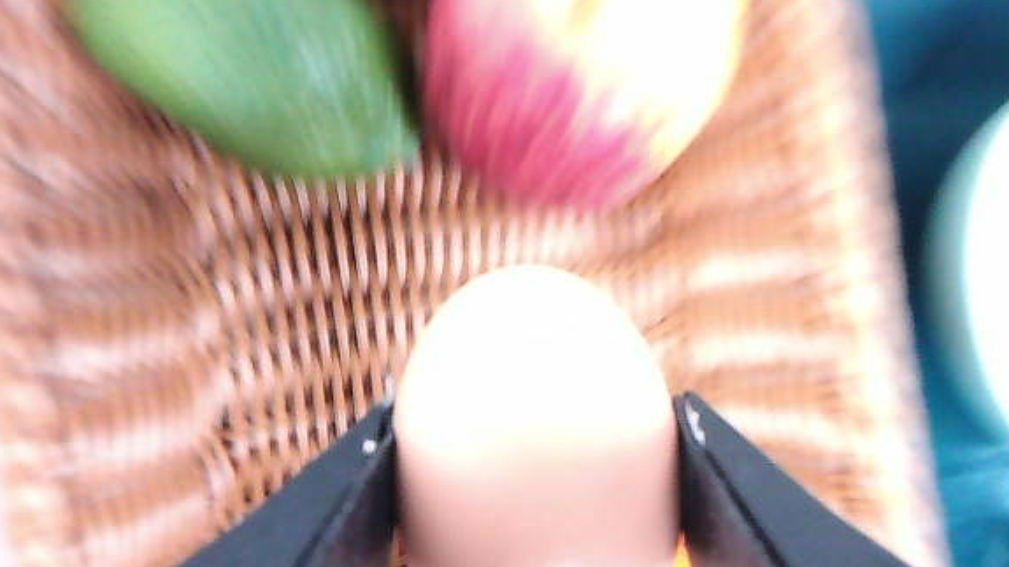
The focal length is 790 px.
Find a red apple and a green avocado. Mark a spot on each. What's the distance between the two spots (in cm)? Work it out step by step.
Red apple: at (586, 13), depth ≈ 16.7 cm
Green avocado: at (225, 20), depth ≈ 16.9 cm
Difference across the image ≈ 7.6 cm
Depth difference = 16.9 - 16.7 = 0.2 cm
Straight-line distance = √(difference across the image² + depth difference²) = √(7.6² + 0.2²) = 7.6 cm
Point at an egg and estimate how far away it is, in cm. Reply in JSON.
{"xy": [536, 420], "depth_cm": 10.6}
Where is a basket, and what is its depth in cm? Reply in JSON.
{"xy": [193, 318], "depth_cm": 20.9}
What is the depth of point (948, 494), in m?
0.255
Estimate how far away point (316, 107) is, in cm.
18.0
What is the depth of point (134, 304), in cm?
19.1
